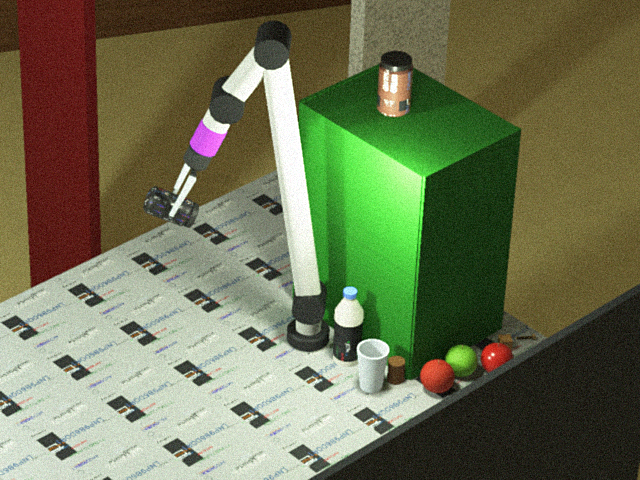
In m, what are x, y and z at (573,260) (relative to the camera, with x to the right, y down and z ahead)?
(0.800, 0.065, 7.402)

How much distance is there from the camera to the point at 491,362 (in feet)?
17.576

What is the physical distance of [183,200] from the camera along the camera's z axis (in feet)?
17.306

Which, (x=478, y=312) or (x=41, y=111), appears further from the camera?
(x=41, y=111)

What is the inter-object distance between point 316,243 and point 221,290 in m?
0.318

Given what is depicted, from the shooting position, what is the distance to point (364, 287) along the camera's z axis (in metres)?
5.362

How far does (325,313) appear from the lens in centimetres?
552.0

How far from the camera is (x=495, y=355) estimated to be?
17.571ft

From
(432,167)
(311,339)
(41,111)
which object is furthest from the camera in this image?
(41,111)

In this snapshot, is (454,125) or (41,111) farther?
(41,111)

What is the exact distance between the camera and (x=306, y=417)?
5.252 meters

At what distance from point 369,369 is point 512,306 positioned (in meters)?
1.973

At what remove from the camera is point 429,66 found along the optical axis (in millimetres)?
7422

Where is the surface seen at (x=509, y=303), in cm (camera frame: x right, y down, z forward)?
(58.2, 19.5, 720.6)

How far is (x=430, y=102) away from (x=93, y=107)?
153.4cm

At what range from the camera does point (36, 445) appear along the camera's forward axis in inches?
202.49

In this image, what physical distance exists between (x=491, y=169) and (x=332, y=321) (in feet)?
1.902
